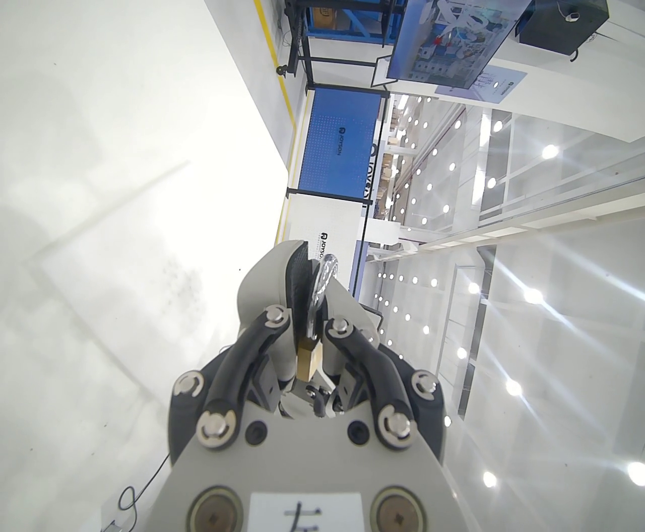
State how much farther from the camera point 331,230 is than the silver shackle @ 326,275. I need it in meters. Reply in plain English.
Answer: Depth-wise, point 331,230 exceeds the silver shackle @ 326,275 by 2.95 m.
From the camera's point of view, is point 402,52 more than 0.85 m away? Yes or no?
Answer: yes
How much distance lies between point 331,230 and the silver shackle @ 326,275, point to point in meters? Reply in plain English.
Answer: The 3D distance between point 331,230 and the silver shackle @ 326,275 comes to 2.99 m.
